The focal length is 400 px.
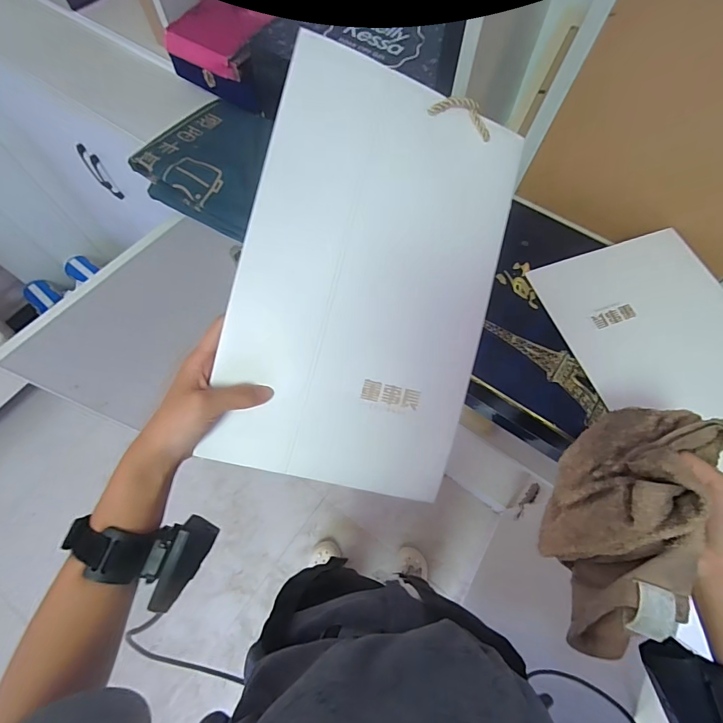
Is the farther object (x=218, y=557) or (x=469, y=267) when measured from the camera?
(x=218, y=557)

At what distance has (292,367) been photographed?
0.345m

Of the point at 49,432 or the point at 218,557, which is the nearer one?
the point at 218,557

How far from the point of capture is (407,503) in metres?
1.289

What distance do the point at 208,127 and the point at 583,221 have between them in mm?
621

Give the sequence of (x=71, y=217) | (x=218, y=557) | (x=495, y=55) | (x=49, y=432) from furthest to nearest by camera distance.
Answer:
(x=49, y=432), (x=71, y=217), (x=218, y=557), (x=495, y=55)

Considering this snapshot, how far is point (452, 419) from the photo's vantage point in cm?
37.0

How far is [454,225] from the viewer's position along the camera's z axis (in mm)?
370

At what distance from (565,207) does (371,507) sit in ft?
3.449

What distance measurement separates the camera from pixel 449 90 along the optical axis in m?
0.488

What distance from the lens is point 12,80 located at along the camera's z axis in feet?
3.652

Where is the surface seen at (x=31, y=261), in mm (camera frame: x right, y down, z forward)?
(-1155, -350, 1408)

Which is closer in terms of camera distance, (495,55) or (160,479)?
(160,479)

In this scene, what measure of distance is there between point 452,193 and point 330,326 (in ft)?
0.549

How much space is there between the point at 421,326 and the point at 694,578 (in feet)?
0.907

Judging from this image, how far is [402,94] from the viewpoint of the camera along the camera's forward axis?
338 mm

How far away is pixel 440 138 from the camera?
35.6cm

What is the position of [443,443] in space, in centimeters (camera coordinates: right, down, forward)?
(7.6, 7.6, 37.0)

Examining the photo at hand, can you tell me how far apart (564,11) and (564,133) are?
16.9cm

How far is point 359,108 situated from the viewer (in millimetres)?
326

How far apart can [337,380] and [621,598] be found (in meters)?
0.264

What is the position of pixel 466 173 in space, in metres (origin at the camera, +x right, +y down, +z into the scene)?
(0.096, -0.172, 0.369)

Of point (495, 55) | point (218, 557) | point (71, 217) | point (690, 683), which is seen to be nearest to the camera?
point (690, 683)
